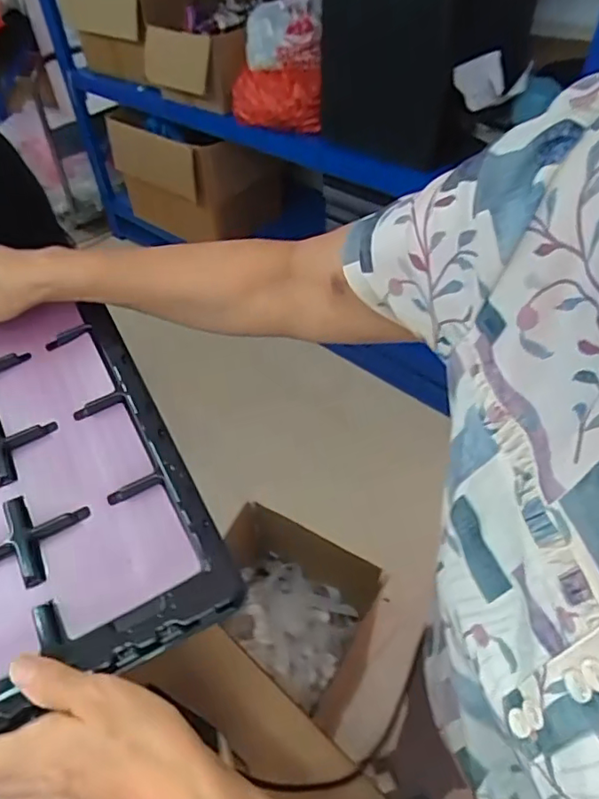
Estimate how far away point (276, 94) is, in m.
1.437
